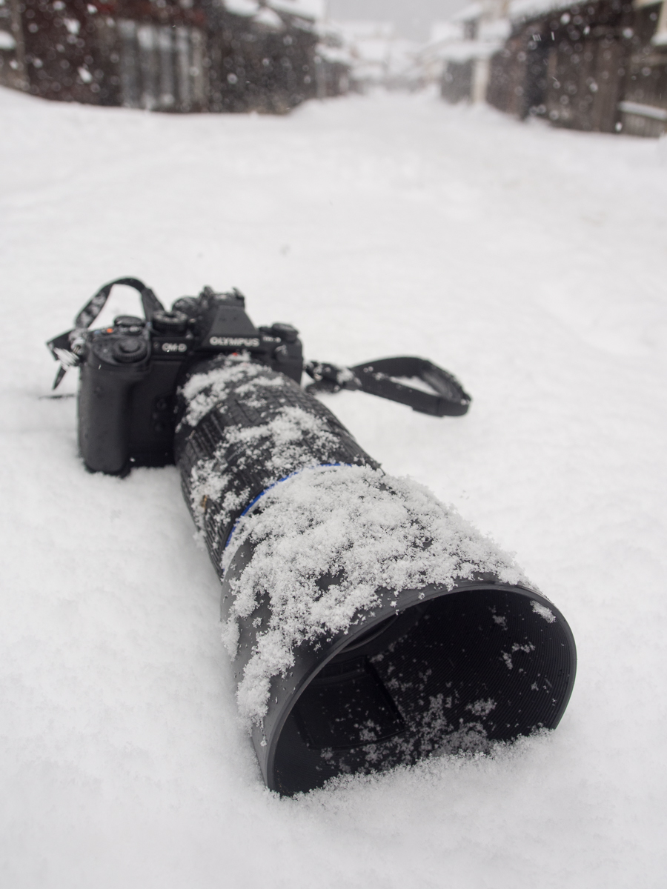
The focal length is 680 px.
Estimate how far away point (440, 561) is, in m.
0.248
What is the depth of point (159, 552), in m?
0.371
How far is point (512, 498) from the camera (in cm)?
43.0
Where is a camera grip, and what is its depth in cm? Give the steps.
Pixel: (105, 417)
Edges: (105, 367), (105, 472)
Span in the image = 472 - 367 = 105 px
Actual span ≈ 6.1 cm
Depth = focal length * actual span / span in the image = 680 * 6.1 / 105 = 39.5 cm
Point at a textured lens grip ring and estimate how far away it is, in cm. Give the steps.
Pixel: (249, 443)
Edges: (183, 493), (311, 396)
Span in the image = sqrt((311 - 183)^2 + (493 - 396)^2) = 161 px
Actual span ≈ 7.9 cm
Depth = focal length * actual span / span in the image = 680 * 7.9 / 161 = 33.4 cm
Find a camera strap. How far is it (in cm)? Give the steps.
Pixel: (391, 384)
Edges: (304, 368), (470, 396)
Span in the image = sqrt((470 - 304)^2 + (396 - 368)^2) = 168 px
Actual span ≈ 11.8 cm
Depth = focal length * actual span / span in the image = 680 * 11.8 / 168 = 47.8 cm
